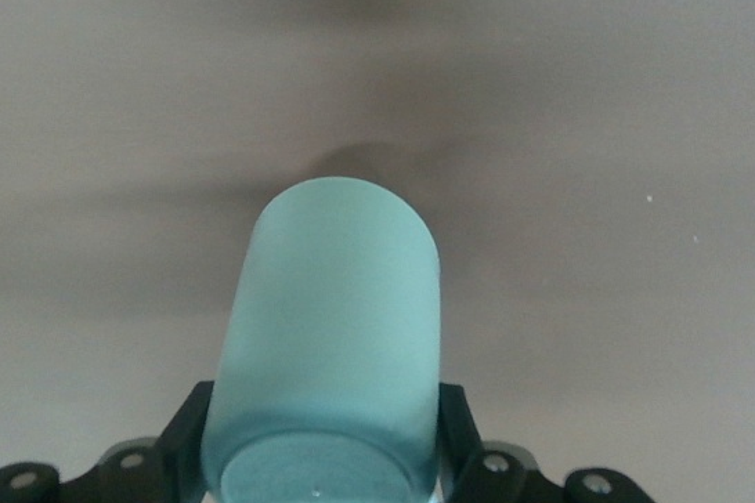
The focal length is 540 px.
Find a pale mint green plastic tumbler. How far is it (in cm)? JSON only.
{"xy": [320, 434], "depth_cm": 11.0}
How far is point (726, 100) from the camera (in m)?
0.198
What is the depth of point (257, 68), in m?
0.198
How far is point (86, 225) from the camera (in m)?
0.235
